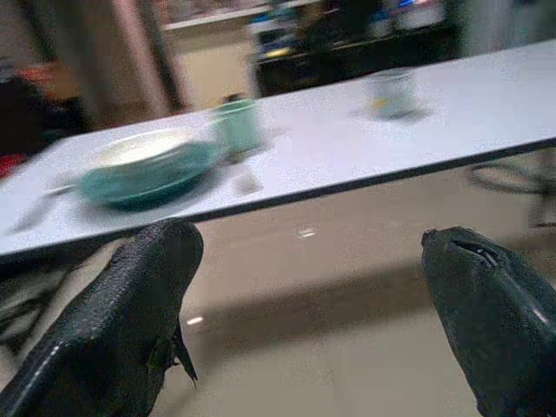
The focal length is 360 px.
<question>How far is the spot at pixel (426, 168) away from the spot at pixel (192, 217)?
Options: 0.505 metres | 0.315 metres</question>
<answer>0.315 metres</answer>
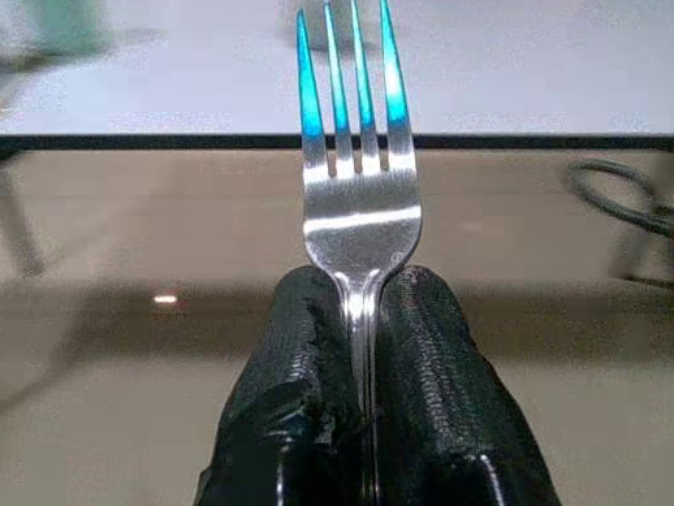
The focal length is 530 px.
<question>How far is the spot at pixel (3, 81) away from the spot at pixel (316, 336)?
Options: 0.602 metres | 0.343 metres</question>
<answer>0.602 metres</answer>
